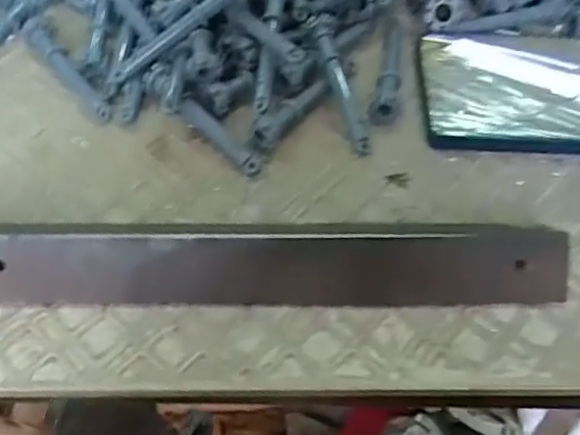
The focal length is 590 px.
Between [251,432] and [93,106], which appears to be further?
[251,432]

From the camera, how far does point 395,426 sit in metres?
0.915

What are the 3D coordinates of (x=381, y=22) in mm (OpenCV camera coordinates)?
(65, -138, 422)

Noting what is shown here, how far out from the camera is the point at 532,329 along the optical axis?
296 mm

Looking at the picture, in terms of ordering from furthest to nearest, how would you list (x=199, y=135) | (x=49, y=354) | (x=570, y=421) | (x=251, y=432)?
(x=251, y=432)
(x=570, y=421)
(x=199, y=135)
(x=49, y=354)

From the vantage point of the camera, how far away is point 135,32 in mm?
384

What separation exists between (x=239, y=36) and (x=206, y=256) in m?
0.156

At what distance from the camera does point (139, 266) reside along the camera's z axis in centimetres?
28.7

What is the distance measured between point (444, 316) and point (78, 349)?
7.11 inches

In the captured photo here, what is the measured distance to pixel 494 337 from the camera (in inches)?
11.38

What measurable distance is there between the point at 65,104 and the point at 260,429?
775mm

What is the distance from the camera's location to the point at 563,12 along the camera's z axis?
413 mm

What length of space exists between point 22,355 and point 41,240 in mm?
56

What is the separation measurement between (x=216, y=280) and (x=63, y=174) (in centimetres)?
12.0

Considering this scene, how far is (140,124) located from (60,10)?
129 millimetres

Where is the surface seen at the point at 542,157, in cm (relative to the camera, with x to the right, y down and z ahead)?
(14.8, -3.5, 35.6)

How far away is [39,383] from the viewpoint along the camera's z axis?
0.268m

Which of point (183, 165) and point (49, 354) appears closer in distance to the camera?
point (49, 354)

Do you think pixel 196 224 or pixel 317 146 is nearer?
pixel 196 224

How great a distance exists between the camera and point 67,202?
0.324 m

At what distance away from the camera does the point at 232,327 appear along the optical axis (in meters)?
0.290

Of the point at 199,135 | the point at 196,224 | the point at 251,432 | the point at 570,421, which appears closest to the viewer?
the point at 196,224

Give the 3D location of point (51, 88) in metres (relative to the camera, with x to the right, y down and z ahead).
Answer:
(-0.156, -0.085, 0.378)
